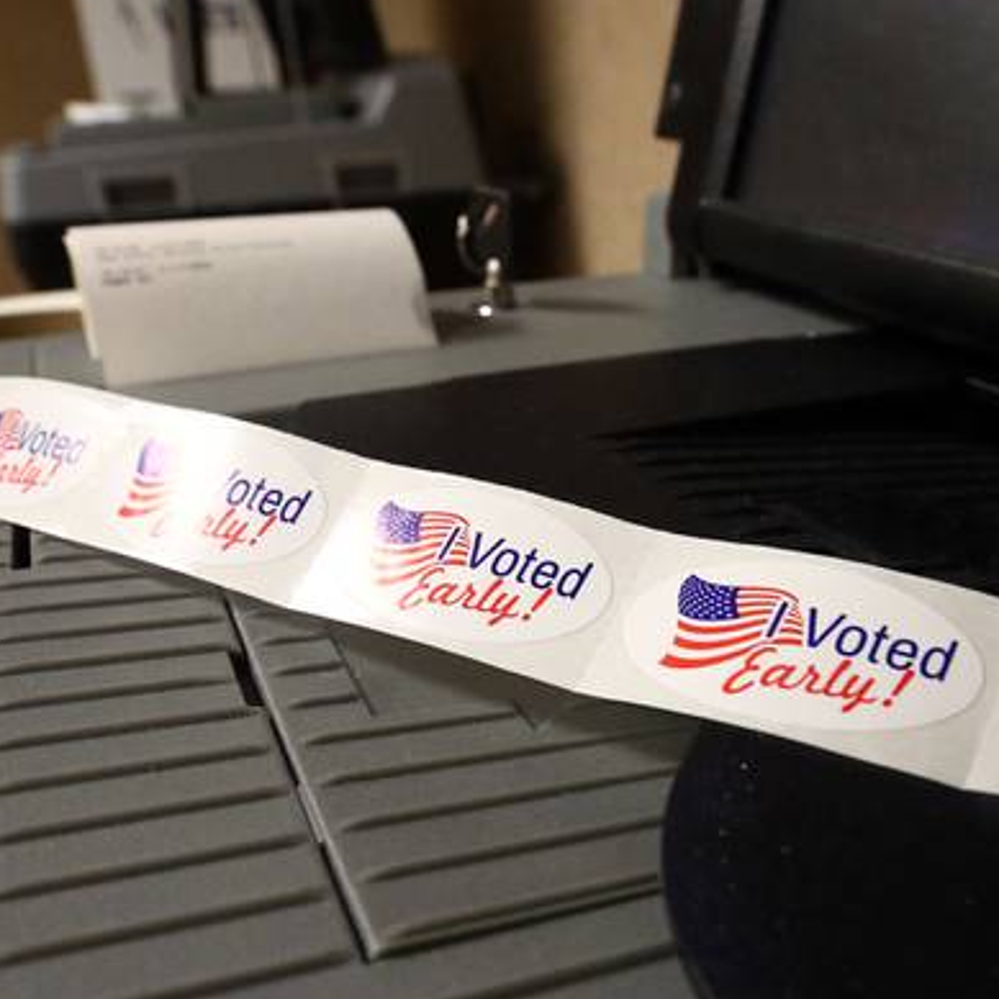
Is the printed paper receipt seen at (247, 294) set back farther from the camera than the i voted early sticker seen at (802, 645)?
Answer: yes
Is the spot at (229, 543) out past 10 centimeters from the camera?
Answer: yes
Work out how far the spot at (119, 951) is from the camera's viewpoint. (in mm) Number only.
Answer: 149
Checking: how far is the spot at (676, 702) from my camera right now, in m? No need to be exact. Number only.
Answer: 0.18
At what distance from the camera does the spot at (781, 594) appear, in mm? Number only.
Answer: 186
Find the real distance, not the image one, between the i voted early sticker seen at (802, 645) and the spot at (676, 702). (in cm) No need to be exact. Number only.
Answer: 2
